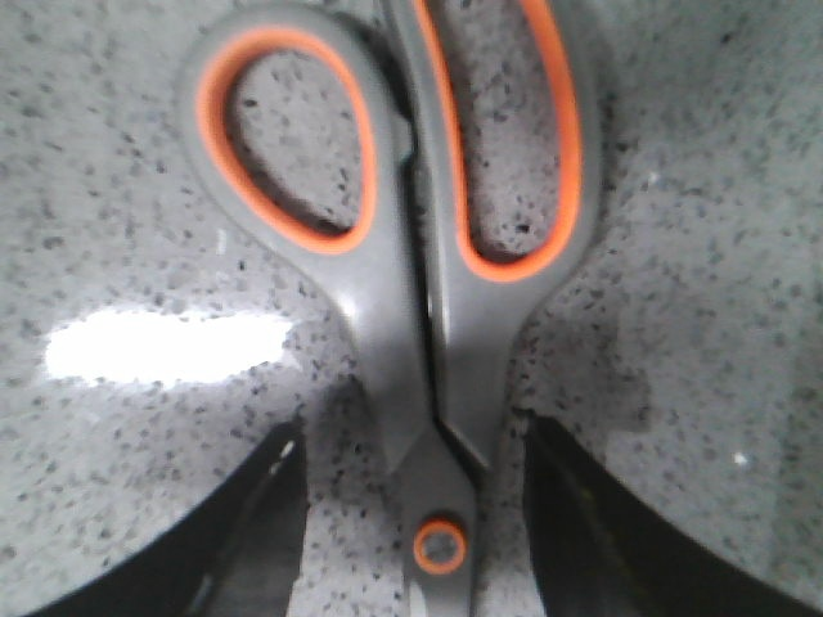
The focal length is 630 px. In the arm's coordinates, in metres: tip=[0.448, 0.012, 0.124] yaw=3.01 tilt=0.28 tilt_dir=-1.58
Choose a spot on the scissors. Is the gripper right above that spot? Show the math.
Scissors: at (435, 392)
Where the gripper would land: (421, 443)
Gap right in the image ≈ 0.003 m
Gap up in the image ≈ 0.009 m
Image right, in the arm's axes = (cos(yaw), sin(yaw)) = (cos(3.01), sin(3.01)) = (-0.991, 0.131)
Image up, in the arm's axes = (-sin(yaw), cos(yaw)) = (-0.131, -0.991)
Move = gap right × image right + gap up × image up = 0.003 × (-0.991, 0.131) + 0.009 × (-0.131, -0.991) = (-0.004, -0.009) m
New position = tip + move = (0.448, 0.012) + (-0.004, -0.009) = (0.444, 0.003) m
Length of the move = √((-0.004)² + (-0.009)²) = 0.010 m
Lined up (within 0.02 m)? 0.010 < 0.02, so yes
